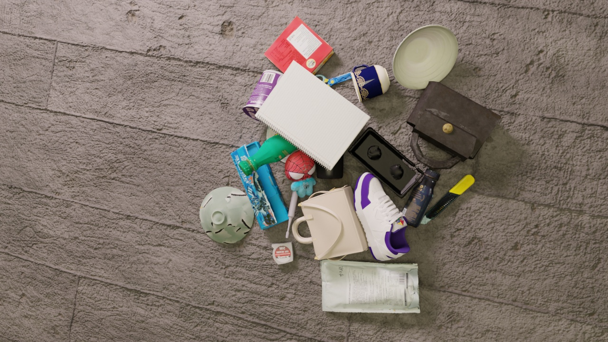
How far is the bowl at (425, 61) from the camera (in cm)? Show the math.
Edge pixels: (393, 57), (457, 57)
Real size: about 16.7 cm
Apparent size = 457 - 393 = 64 px
Focal length: about 440 px
Depth = focal length * real size / apparent size = 440 * 16.7 / 64 = 114.8 cm
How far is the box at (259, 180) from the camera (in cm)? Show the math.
Edge pixels: (243, 145), (276, 224)
Real size: about 24.4 cm
Apparent size = sqrt((276 - 243)^2 + (224 - 145)^2) = 86 px
Depth = focal length * real size / apparent size = 440 * 24.4 / 86 = 124.8 cm
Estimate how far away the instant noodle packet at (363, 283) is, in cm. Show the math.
Edge pixels: (321, 285), (418, 288)
Real size: about 26.7 cm
Apparent size = sqrt((418 - 321)^2 + (288 - 285)^2) = 97 px
Depth = focal length * real size / apparent size = 440 * 26.7 / 97 = 121.1 cm
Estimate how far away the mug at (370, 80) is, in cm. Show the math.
Edge pixels: (354, 85), (387, 74)
Real size: about 9.7 cm
Apparent size = sqrt((387 - 354)^2 + (85 - 74)^2) = 35 px
Depth = focal length * real size / apparent size = 440 * 9.7 / 35 = 121.9 cm
